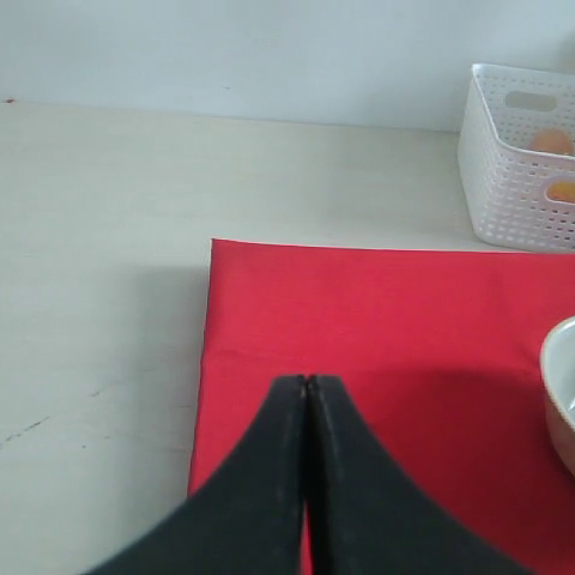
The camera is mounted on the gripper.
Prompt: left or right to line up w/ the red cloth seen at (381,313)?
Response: right

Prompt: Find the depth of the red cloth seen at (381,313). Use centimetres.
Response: 38.2

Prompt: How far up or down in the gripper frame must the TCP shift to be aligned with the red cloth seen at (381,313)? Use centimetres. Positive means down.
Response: 9.4

